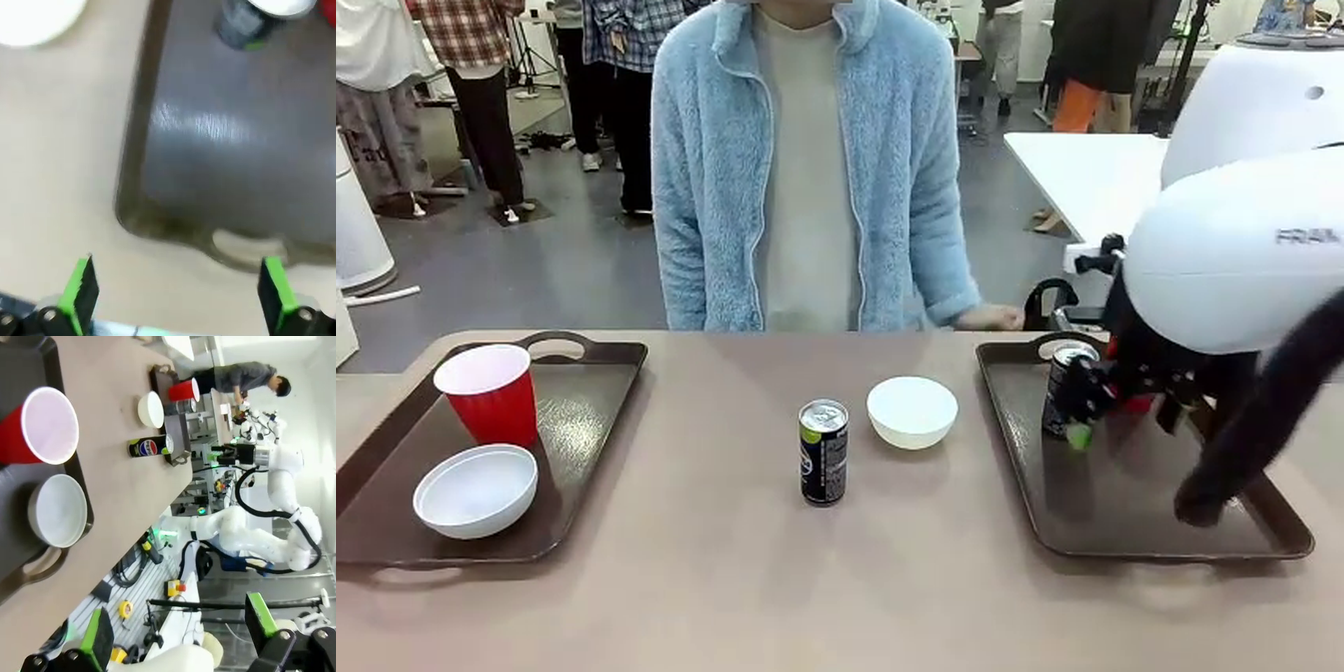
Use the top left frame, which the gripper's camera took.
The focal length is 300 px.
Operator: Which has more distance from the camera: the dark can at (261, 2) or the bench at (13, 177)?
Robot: Looks like the bench.
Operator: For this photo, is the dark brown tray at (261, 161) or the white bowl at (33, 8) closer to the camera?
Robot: The white bowl sits closer.
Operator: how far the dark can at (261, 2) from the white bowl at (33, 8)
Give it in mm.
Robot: They're about 189 mm apart.
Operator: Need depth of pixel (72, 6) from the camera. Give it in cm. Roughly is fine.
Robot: Roughly 22 cm from the viewpoint.
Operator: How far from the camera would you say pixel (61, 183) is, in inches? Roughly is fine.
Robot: Maybe 12 in.
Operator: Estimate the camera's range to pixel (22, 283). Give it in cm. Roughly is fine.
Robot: I'd estimate 32 cm.
